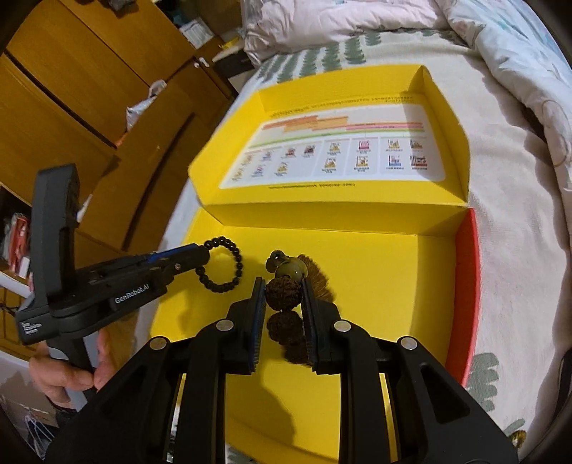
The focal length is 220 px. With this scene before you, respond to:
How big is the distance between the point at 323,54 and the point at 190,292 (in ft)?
2.105

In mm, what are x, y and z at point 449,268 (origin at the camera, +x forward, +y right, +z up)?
(168, 163, -38)

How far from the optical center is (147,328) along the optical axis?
32.7 centimetres

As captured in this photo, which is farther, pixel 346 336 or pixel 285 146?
pixel 285 146

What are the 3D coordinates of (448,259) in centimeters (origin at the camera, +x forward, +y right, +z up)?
(17.2, 16.4, -3.0)

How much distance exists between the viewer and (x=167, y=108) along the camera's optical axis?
0.839 meters

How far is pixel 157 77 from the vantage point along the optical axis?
881 millimetres

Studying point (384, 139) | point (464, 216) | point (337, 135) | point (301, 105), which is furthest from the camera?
point (301, 105)

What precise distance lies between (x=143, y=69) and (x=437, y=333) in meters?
1.466

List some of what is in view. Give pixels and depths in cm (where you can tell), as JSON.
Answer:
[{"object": "brown rudraksha bracelet", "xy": [281, 293]}, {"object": "pale round bead", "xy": [290, 270], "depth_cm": 12.5}]

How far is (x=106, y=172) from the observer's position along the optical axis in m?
0.644

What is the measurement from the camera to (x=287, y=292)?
111 mm

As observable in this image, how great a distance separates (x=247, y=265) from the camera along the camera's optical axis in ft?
0.917

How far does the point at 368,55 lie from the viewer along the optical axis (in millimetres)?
366

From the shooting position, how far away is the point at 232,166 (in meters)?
0.327

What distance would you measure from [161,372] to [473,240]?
20.8cm

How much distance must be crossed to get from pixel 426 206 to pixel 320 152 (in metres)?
0.145

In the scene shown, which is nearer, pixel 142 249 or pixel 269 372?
pixel 269 372
